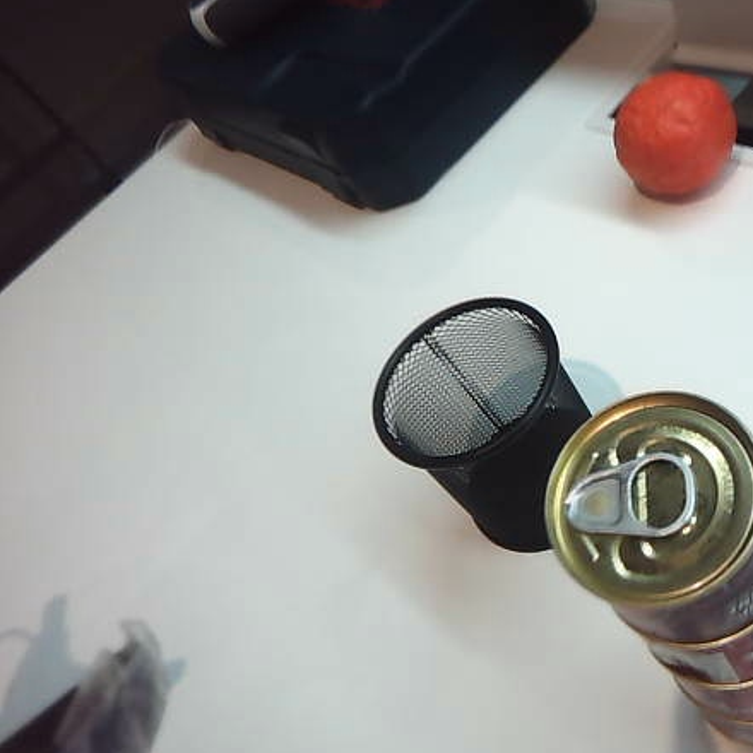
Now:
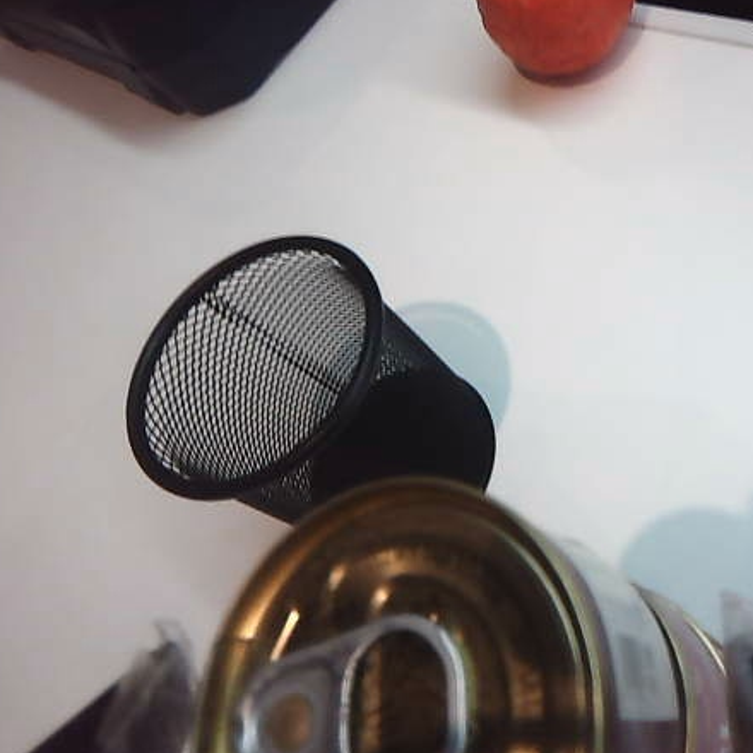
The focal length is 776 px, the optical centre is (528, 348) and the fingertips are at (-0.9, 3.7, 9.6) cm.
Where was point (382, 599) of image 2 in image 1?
[645, 449]
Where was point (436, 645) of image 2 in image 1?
[680, 465]
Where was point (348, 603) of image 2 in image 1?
[625, 452]
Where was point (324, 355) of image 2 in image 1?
[491, 391]
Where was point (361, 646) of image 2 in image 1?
[637, 466]
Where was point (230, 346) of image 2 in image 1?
[434, 374]
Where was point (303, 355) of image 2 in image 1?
[476, 388]
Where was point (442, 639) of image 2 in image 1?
[683, 462]
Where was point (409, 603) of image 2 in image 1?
[662, 450]
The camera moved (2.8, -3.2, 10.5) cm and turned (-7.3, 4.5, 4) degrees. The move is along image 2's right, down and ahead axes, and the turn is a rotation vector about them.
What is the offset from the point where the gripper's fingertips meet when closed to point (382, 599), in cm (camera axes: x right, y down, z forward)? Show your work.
Match in image 1: (645, 449)
Lens distortion: small
With the camera's turn undone = (645, 449) rotated by (7.3, -4.5, -4) degrees = (586, 343)
Disparity in y = 343 - 599 = -256 px
Pixels from centre = 343 - 348 = -5 px
Depth = (focal length * move down - pixels from centre * move ahead) / disparity = (776 * (-3.2) - (-5) * 10.5) / (-256) = (-2483.2 - (-52.5)) / (-256) = -2430.7 / (-256) = 9.5 cm
Right of the camera = (x - centre x) * depth / focal length = (382 - 528) * 9.5 / 776 = -1.8 cm
Down from the camera = (y - centre y) * depth / focal length = (599 - 348) * 9.5 / 776 = 3.1 cm
Offset = (right, down, depth) - fingertips = (-1.8, 3.1, 9.5) - (-0.9, 3.7, 9.6) = (-0.9, -0.6, -0.1) cm
Between the fingers? yes
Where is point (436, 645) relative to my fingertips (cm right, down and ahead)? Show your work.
Match in image 1: (680, 465)
Lens distortion: small
With the camera's turn undone = (680, 465) rotated by (7.3, -4.5, -4) degrees = (620, 356)
Disparity in y = 356 - 645 = -289 px
Pixels from centre = 356 - 348 = 8 px
Depth = (focal length * move down - pixels from centre * move ahead) / disparity = (776 * (-3.2) - 8 * 10.5) / (-289) = (-2483.2 - 84) / (-289) = -2567.2 / (-289) = 8.9 cm
Right of the camera = (x - centre x) * depth / focal length = (436 - 528) * 8.9 / 776 = -1.1 cm
Down from the camera = (y - centre y) * depth / focal length = (645 - 348) * 8.9 / 776 = 3.4 cm
Offset = (right, down, depth) - fingertips = (-1.1, 3.4, 8.9) - (-0.9, 3.7, 9.6) = (-0.2, -0.3, -0.7) cm
Between the fingers? yes
